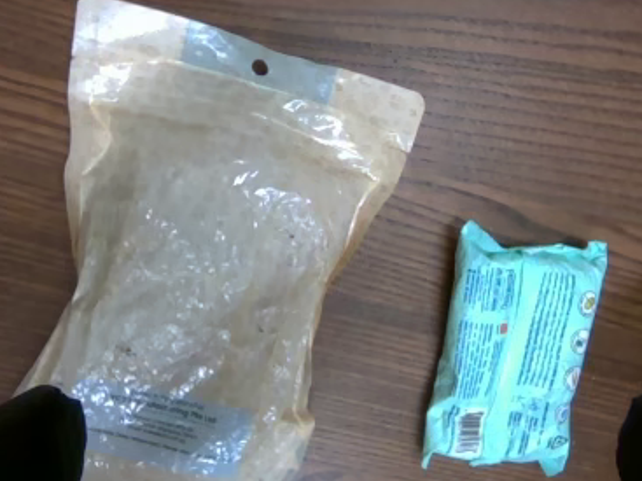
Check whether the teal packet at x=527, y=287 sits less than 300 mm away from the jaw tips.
Yes.
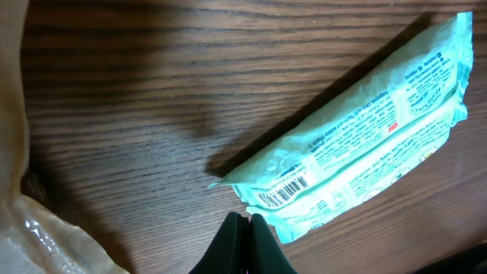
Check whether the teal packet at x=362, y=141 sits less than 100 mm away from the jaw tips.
Yes.
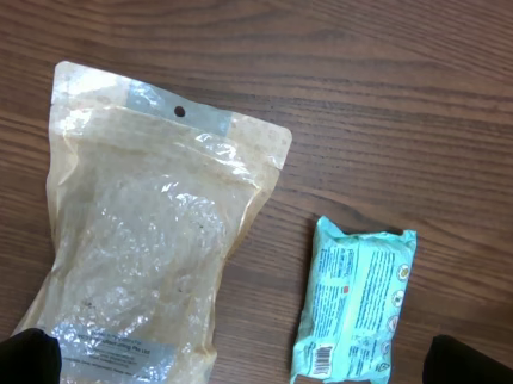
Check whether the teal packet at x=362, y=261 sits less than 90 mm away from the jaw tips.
No.
